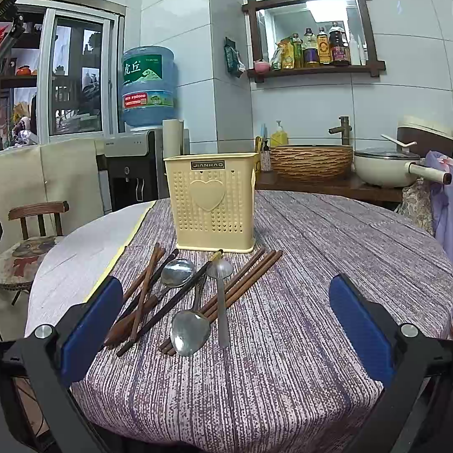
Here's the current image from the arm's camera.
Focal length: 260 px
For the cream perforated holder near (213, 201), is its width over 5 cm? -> Yes.
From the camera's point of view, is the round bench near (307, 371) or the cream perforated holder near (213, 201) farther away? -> The cream perforated holder.
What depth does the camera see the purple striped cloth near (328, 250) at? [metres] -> 0.391 m.
